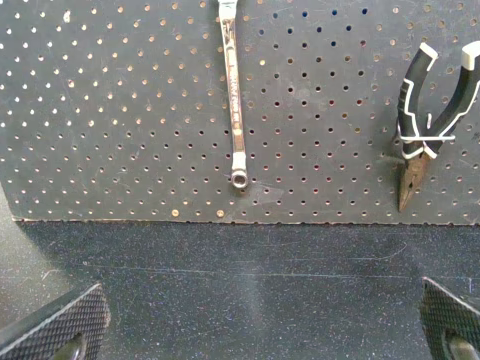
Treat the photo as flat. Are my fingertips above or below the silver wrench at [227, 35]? Below.
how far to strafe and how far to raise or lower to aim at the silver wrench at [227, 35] Left: 4 centimeters, then up: 6 centimeters.
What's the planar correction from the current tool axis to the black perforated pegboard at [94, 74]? Left: 18 centimeters, then up: 3 centimeters.
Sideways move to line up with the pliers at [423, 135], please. Right: 14 centimeters.
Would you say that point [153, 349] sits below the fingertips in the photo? Yes.
